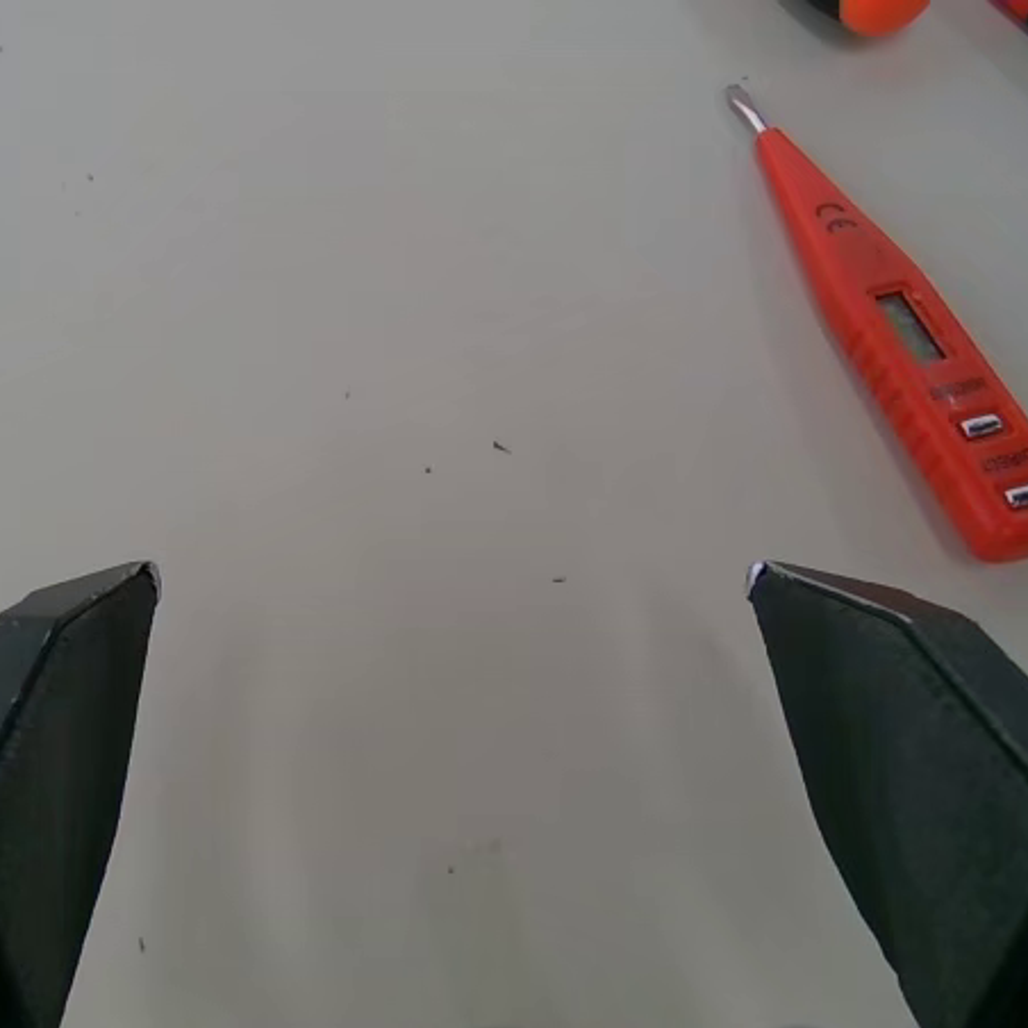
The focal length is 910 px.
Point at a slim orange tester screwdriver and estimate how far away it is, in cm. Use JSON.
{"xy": [988, 465], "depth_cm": 14.6}
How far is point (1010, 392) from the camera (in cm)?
16.4
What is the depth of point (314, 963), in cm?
13.4
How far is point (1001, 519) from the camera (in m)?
0.143
